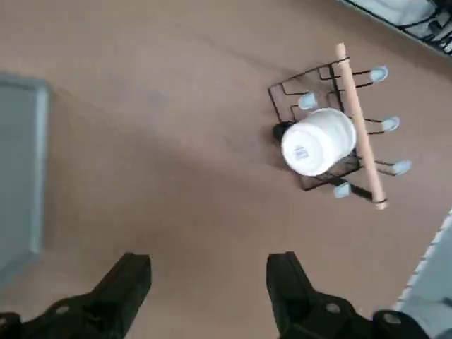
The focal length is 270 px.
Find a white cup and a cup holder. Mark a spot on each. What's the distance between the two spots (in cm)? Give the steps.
White cup: pixel (317, 142), depth ≈ 40.2 cm
Cup holder: pixel (357, 134), depth ≈ 39.2 cm
Offset across the image ≈ 5.6 cm
Depth offset = 40.2 − 39.2 = 1.0 cm
Distance = √(offset across the image² + depth offset²) = √(5.6² + 1.0²) = 5.7 cm
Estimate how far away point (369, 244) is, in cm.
62.5
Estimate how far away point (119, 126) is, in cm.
52.5
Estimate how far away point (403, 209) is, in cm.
61.6
